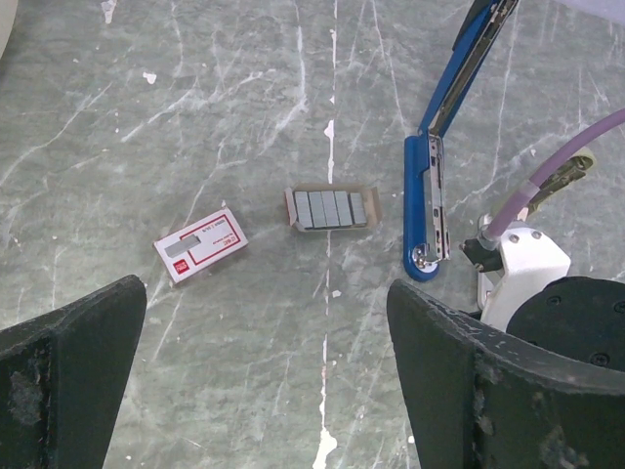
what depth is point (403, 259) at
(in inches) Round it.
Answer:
The depth is 16 inches.
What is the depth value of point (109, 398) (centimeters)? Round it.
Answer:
Maybe 11 centimeters.
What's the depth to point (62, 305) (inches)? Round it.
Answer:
I'd estimate 12 inches.
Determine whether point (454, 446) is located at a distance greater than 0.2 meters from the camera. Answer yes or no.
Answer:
No
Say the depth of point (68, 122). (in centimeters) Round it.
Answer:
The camera is 34 centimeters from point (68, 122).
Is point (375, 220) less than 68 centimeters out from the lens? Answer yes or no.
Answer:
Yes
